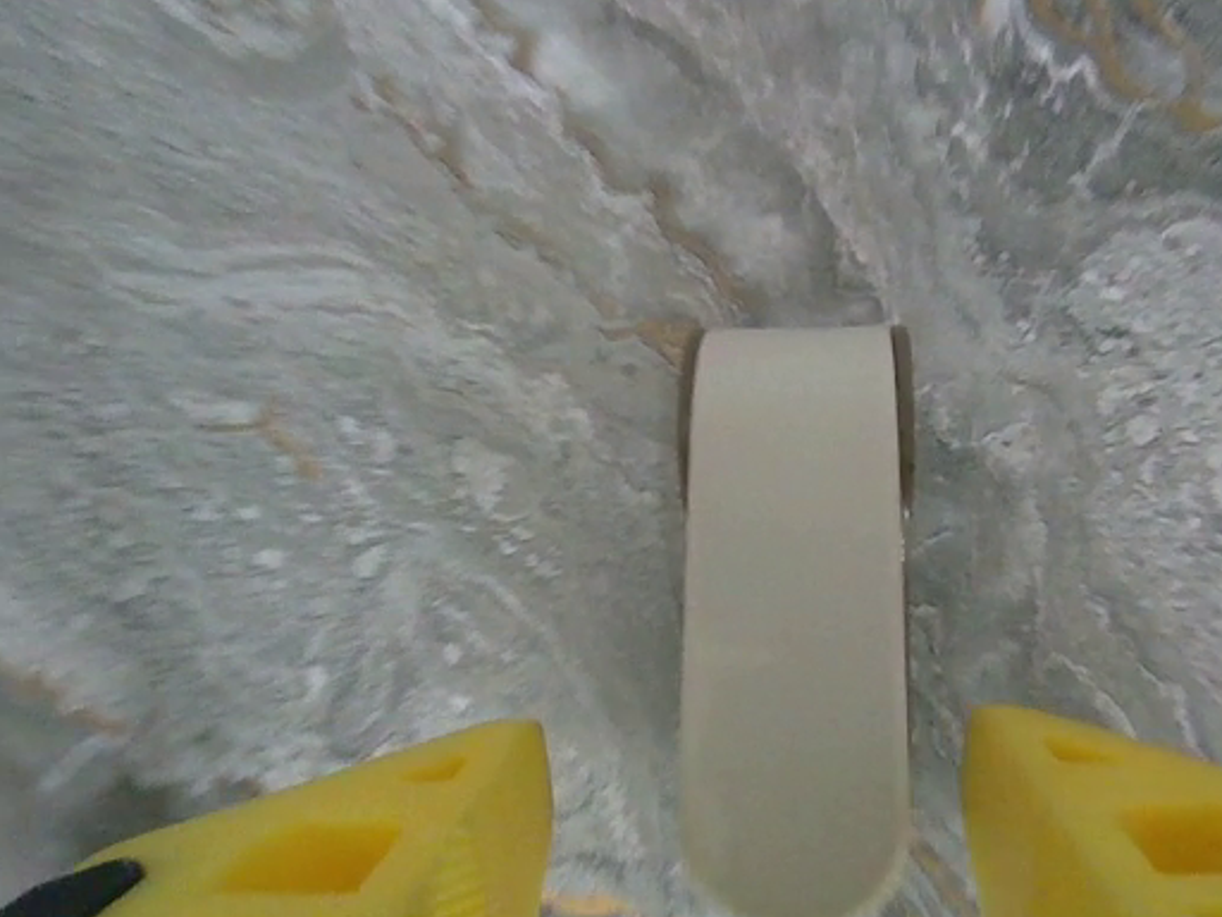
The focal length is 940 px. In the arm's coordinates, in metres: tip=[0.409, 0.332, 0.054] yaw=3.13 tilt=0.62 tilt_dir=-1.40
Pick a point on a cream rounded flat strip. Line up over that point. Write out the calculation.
Cream rounded flat strip: at (791, 548)
Going straight down, the gripper lands at: (756, 757)
Gap right in the picture: about 0.004 m
Gap up in the picture: about 0.021 m
Picture right, in the arm's axes = (cos(yaw), sin(yaw)) = (cos(3.13), sin(3.13)) = (-1.000, 0.012)
Picture up, in the arm's axes = (-sin(yaw), cos(yaw)) = (-0.012, -1.000)
Move = gap right * picture right + gap up * picture up = 0.004 * (-1.000, 0.012) + 0.021 * (-0.012, -1.000) = (-0.004, -0.021) m
Goal = tip + move = (0.409, 0.332) + (-0.004, -0.021) = (0.405, 0.311) m
Distance to move = sqrt((-0.004)^2 + (-0.021)^2) = 0.021 m
Already lined up (within 0.02 m)? 0.021 >= 0.02, so no
